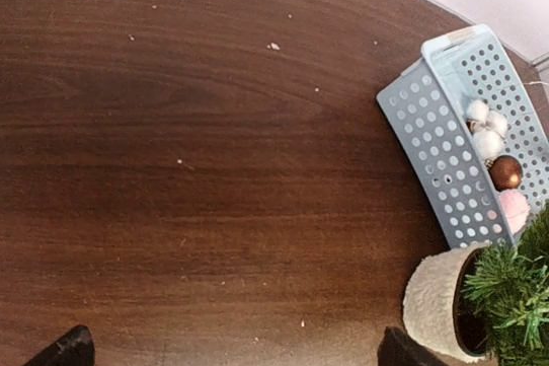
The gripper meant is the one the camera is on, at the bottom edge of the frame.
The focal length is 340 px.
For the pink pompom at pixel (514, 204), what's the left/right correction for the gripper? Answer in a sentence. It's 32.6 cm to the right.
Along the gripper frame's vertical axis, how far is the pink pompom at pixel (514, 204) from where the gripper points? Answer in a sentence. Go 7.2 cm down.
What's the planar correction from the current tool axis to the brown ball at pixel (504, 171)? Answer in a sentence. The gripper should go 33.2 cm to the right and 4.7 cm down.
